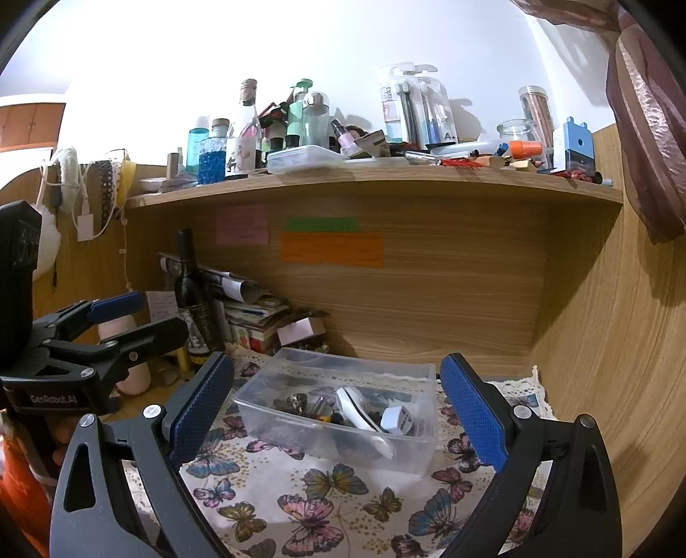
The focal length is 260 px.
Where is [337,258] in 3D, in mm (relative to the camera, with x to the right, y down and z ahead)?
(1, -51, 503)

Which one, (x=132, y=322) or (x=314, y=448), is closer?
(x=314, y=448)

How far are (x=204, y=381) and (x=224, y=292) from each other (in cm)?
41.0

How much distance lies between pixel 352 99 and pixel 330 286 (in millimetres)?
382

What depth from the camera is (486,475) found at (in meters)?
0.23

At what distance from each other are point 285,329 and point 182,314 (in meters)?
0.20

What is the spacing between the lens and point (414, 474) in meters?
0.26

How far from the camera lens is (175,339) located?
0.413 feet

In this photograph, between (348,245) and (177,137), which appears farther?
(177,137)

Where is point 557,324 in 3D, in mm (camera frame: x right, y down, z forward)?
(361, 65, 318)

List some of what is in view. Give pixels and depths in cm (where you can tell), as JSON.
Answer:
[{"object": "clear plastic bin", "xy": [407, 446]}, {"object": "butterfly cloth", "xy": [326, 506], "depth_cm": 21.9}, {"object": "small white cube", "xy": [396, 420], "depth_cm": 31.1}, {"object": "wooden wall", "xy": [621, 344]}]

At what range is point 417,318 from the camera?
48.3 centimetres

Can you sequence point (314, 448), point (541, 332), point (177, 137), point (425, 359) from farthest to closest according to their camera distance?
point (177, 137) → point (425, 359) → point (541, 332) → point (314, 448)

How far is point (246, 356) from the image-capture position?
48.1 centimetres

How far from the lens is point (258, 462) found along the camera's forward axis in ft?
0.91

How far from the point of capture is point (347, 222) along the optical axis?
0.48m

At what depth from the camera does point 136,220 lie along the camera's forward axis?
1.356 feet

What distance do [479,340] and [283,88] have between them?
0.67 m
